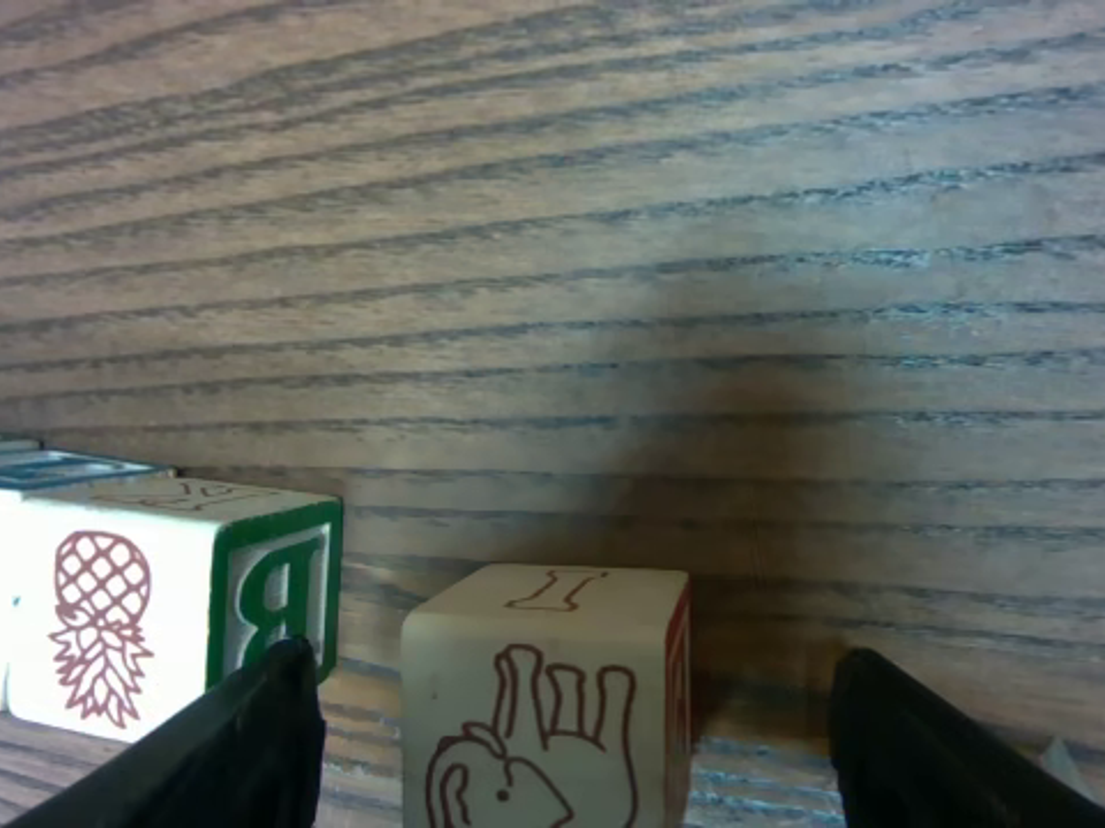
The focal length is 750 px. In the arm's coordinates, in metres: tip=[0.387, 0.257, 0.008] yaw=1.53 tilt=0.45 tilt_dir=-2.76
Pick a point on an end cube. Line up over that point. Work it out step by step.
End cube: pixel (546, 691)
Where the gripper would land: (593, 684)
Offset right in the image ≈ -0.002 m
Offset up in the image ≈ 0.005 m
Image right, in the arm's axes = (cos(yaw), sin(yaw)) = (cos(1.53), sin(1.53)) = (0.041, 0.999)
Image up, in the arm's axes = (-sin(yaw), cos(yaw)) = (-0.999, 0.041)
Move = offset right * image right + offset up * image up = -0.002 * (0.041, 0.999) + 0.005 * (-0.999, 0.041) = (-0.005, -0.002) m
New position = tip + move = (0.387, 0.257) + (-0.005, -0.002) = (0.382, 0.255) m
Distance to move = sqrt((-0.005)^2 + (-0.002)^2) = 0.005 m
Already lined up (within 0.02 m)? 0.005 < 0.02, so yes
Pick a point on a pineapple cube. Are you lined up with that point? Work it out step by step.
Pineapple cube: pixel (107, 612)
Where the gripper would land: (593, 684)
Offset right in the image ≈ -0.060 m
Offset up in the image ≈ 0.010 m
Image right, in the arm's axes = (cos(yaw), sin(yaw)) = (cos(1.53), sin(1.53)) = (0.041, 0.999)
Image up, in the arm's axes = (-sin(yaw), cos(yaw)) = (-0.999, 0.041)
Move = offset right * image right + offset up * image up = -0.060 * (0.041, 0.999) + 0.010 * (-0.999, 0.041) = (-0.012, -0.060) m
New position = tip + move = (0.387, 0.257) + (-0.012, -0.060) = (0.375, 0.197) m
Distance to move = sqrt((-0.012)^2 + (-0.060)^2) = 0.061 m
Lined up (within 0.02 m)? 0.061 >= 0.02, so no
